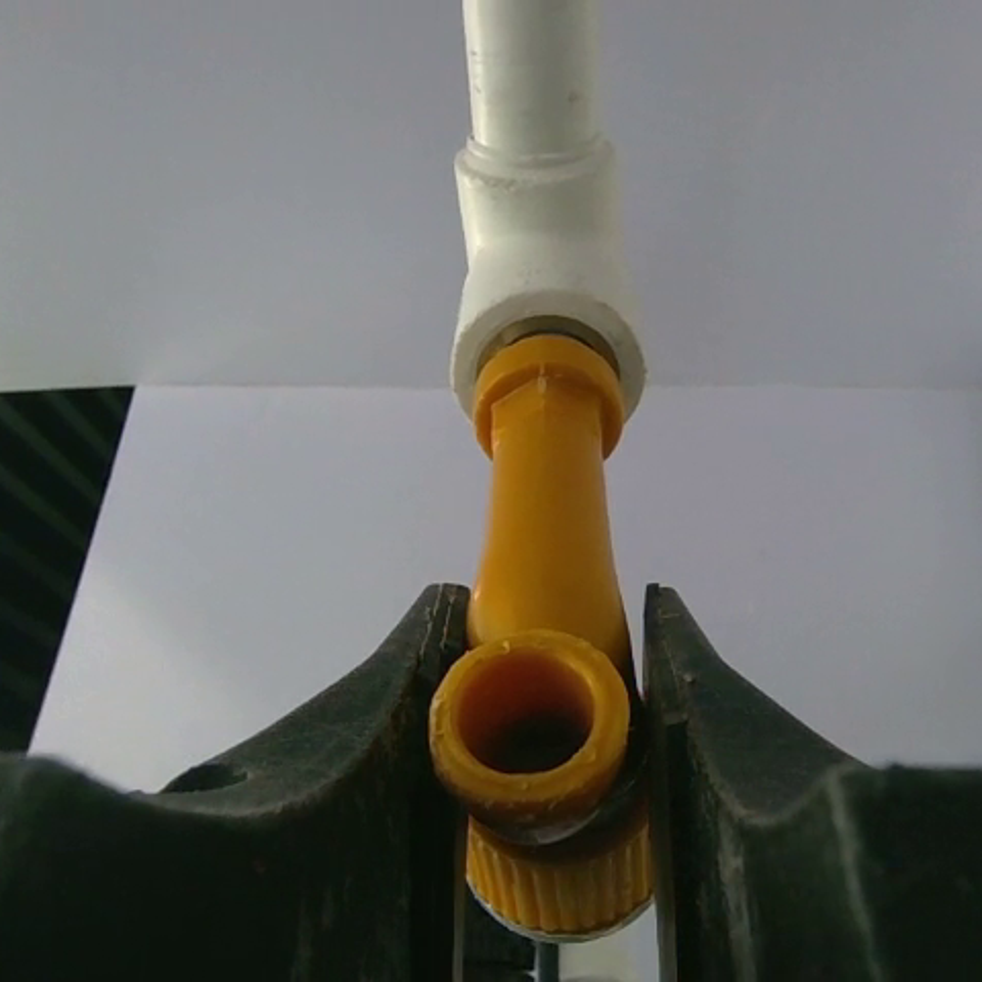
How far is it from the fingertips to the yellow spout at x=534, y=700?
2.0 inches from the fingertips.
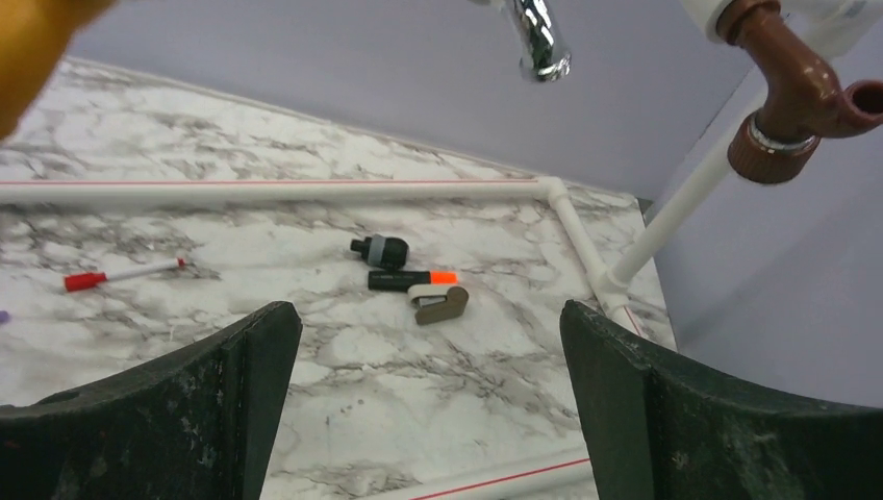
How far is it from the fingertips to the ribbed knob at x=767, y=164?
8.4 inches from the fingertips.
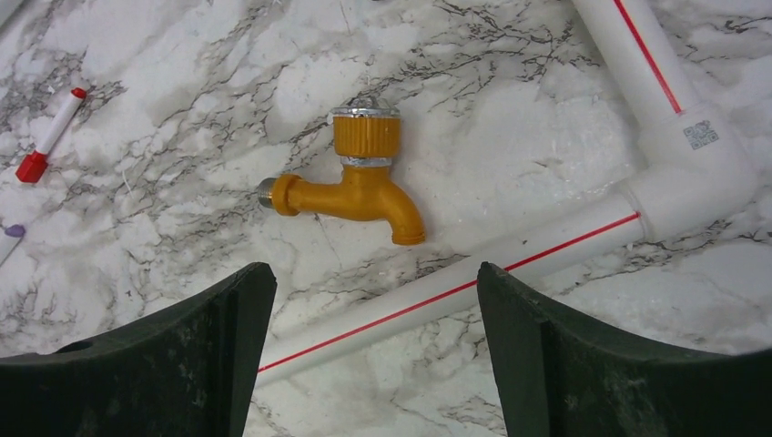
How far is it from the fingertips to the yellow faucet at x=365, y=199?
3.4 inches from the fingertips.
